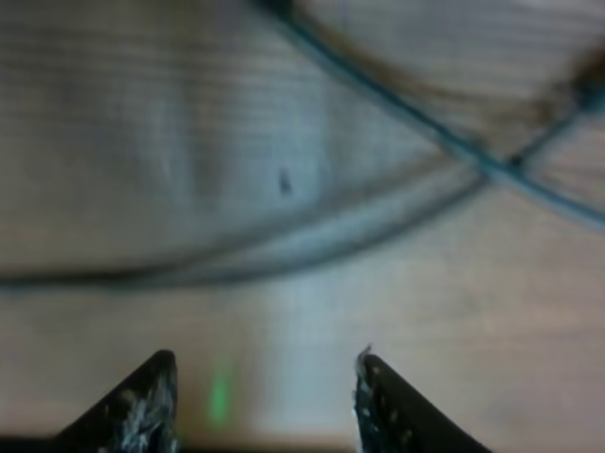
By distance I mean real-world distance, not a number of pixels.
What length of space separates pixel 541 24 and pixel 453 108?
19mm

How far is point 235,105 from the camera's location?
8.1 cm

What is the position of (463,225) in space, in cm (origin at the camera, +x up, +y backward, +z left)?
(0.0, -11.0, -4.2)

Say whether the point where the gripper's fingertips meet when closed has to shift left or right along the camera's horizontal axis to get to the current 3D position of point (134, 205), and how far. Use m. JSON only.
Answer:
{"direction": "left", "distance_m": 0.035}

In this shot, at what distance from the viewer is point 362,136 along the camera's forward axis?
3.44 inches

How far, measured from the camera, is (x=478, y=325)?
0.498ft

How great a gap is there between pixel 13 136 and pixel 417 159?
89 mm

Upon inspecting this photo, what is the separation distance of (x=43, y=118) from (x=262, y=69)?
48 mm

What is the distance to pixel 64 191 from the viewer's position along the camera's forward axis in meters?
0.098

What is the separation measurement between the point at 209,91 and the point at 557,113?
0.226 feet

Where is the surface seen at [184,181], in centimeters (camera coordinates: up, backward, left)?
(1.1, -9.6, 2.8)

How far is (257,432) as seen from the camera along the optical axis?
0.856 ft

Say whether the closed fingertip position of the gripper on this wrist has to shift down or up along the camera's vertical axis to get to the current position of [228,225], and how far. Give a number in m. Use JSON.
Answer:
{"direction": "up", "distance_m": 0.034}

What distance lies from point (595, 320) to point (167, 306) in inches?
5.89

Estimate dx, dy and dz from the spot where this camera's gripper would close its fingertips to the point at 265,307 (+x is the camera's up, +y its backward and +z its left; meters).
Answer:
(0.006, -0.047, 0.005)

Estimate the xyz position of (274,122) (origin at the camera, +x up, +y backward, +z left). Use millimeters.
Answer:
(21, -84, 6)

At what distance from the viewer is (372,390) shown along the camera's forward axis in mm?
79

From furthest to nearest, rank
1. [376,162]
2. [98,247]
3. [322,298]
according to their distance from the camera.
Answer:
[322,298]
[98,247]
[376,162]

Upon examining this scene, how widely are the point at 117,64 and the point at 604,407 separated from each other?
0.268 meters

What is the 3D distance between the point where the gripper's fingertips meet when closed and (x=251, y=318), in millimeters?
53

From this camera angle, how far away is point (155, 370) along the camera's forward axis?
0.254ft

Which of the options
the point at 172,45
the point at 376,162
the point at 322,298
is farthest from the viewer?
the point at 322,298

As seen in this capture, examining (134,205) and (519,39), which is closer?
(519,39)

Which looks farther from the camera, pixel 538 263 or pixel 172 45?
pixel 538 263

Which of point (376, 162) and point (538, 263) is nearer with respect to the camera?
point (376, 162)

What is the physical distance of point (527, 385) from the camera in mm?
197

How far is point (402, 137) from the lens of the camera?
0.289 feet
